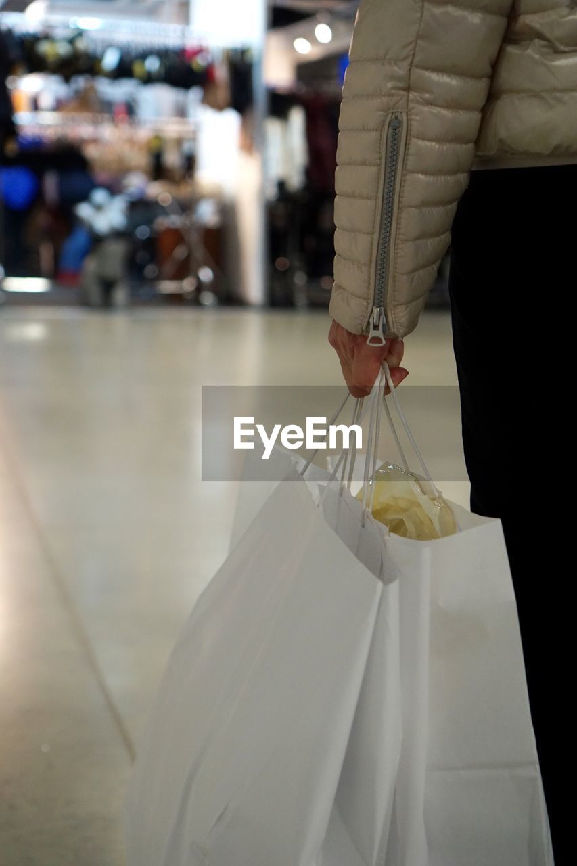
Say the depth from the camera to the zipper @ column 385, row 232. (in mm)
1573

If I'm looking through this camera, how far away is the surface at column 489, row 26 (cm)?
151.0

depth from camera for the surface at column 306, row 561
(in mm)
1496

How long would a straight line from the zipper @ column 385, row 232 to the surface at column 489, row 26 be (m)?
0.221

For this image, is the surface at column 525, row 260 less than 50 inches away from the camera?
No

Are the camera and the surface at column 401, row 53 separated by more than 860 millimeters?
Yes

